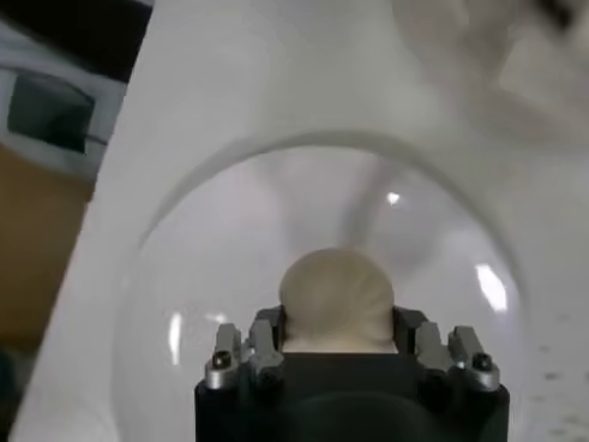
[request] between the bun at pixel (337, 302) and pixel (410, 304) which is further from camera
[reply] Farther: pixel (410, 304)
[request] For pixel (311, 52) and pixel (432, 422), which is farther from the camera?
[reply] The more distant is pixel (311, 52).
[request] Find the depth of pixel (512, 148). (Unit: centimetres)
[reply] Somewhere near 32.2 cm.
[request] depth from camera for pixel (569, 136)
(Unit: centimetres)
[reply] That's 32.1 cm.
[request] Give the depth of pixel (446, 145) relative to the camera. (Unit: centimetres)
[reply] Roughly 32.3 cm.
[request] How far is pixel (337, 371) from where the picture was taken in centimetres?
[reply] I'd say 15.2 cm.
